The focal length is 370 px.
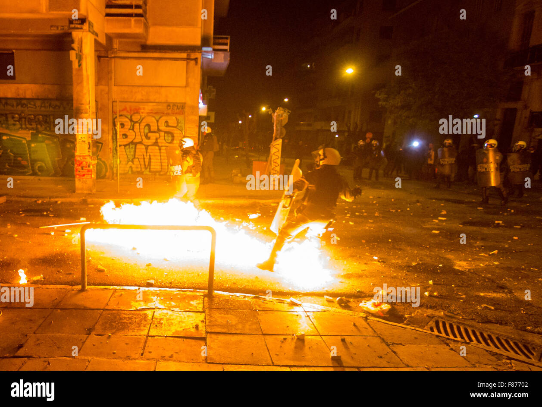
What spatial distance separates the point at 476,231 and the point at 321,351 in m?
7.14

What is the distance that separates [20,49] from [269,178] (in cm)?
1039

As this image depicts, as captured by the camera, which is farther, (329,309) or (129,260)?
(129,260)

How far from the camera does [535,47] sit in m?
21.0

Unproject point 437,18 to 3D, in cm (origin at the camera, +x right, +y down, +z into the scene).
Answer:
(1322, -1470, 2964)

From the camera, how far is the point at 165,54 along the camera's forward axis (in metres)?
14.4

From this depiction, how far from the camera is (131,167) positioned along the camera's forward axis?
1519 cm

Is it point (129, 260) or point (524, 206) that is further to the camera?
point (524, 206)

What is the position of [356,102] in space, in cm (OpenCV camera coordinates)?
(991, -1160, 4294)

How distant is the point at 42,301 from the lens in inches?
166

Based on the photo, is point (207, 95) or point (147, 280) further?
point (207, 95)

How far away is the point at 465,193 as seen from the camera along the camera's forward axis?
15.2 m

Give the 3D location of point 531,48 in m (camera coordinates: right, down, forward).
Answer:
(14.86, -8.79, 21.23)

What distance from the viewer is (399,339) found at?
3.99 m

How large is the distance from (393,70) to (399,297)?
3154 cm

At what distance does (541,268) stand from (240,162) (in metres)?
21.5

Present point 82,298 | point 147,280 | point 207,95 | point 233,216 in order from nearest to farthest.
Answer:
point 82,298
point 147,280
point 233,216
point 207,95

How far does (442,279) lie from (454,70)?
693 inches

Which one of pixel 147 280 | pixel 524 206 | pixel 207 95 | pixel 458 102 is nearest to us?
pixel 147 280

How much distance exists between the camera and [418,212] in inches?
440

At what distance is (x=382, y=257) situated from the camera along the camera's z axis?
692cm

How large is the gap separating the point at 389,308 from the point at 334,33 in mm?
52457

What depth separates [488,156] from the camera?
37.3 ft
